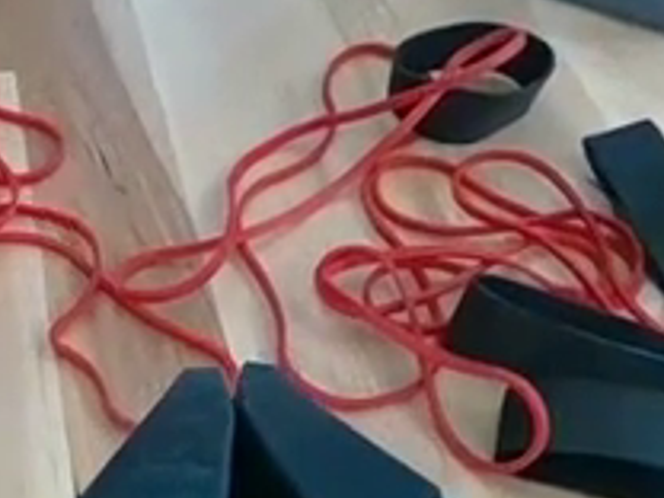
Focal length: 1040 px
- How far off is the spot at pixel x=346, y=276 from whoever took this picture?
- 28.4 cm
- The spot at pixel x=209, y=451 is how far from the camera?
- 8.1 cm
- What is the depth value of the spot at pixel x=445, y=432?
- 25.6 cm
